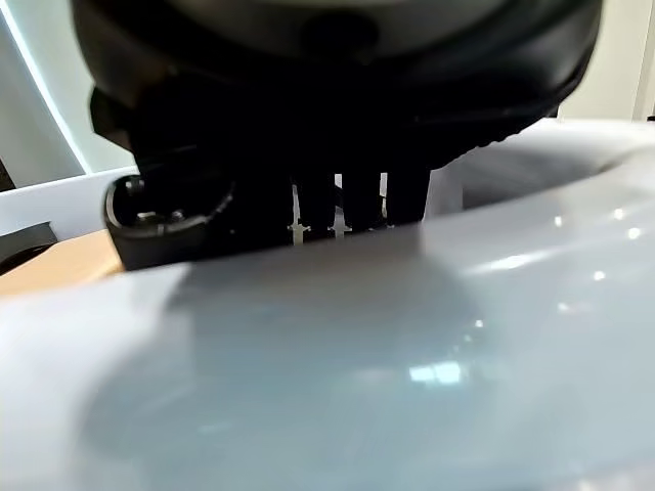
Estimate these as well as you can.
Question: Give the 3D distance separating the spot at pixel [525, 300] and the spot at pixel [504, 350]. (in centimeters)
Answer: 1.3 cm

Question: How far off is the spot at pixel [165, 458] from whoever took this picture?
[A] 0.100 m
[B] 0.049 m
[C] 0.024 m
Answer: [B] 0.049 m

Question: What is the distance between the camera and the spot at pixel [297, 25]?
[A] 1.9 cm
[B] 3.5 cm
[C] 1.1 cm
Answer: [B] 3.5 cm

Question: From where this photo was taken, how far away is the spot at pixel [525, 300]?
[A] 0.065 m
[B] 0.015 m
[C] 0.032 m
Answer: [A] 0.065 m

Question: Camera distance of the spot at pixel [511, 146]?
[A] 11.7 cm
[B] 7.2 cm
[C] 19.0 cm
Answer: [A] 11.7 cm

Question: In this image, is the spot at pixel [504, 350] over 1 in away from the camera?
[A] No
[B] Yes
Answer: [B] Yes

